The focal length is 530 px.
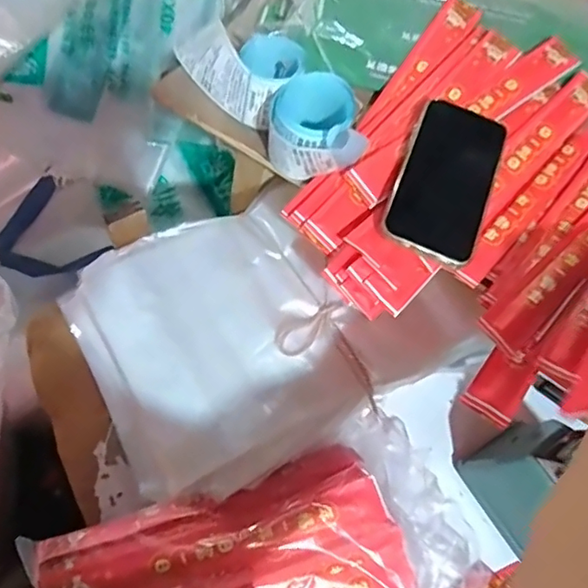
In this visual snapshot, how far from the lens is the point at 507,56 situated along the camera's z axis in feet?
1.697

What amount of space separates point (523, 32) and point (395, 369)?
1.107 feet

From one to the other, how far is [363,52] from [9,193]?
0.496m

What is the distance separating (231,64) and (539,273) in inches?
11.77

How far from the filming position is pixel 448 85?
19.58 inches

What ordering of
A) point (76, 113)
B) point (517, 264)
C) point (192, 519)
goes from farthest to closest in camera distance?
point (76, 113) > point (517, 264) > point (192, 519)

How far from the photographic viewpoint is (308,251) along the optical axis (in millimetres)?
497

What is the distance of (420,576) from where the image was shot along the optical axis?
43.4 cm

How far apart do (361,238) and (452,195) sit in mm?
80

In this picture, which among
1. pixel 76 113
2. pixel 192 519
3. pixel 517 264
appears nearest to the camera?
pixel 192 519

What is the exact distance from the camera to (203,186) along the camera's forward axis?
2.502 ft

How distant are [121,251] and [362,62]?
278 mm

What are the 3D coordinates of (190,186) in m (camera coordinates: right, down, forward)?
(-0.150, -0.152, 0.759)

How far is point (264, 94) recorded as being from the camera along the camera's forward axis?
449 mm

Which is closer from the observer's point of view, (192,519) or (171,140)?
(192,519)

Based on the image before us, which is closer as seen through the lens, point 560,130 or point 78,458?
point 78,458

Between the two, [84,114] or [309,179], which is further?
[84,114]

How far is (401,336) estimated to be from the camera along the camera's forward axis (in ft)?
1.569

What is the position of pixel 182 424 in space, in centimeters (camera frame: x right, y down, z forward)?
(-9.3, 10.9, 42.9)

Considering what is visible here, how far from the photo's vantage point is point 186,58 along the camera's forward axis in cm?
49.2

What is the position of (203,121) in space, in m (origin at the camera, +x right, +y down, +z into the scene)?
(-0.083, -0.153, 0.482)

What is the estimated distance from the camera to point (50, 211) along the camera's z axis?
2.337 ft

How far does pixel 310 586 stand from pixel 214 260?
28.1 cm
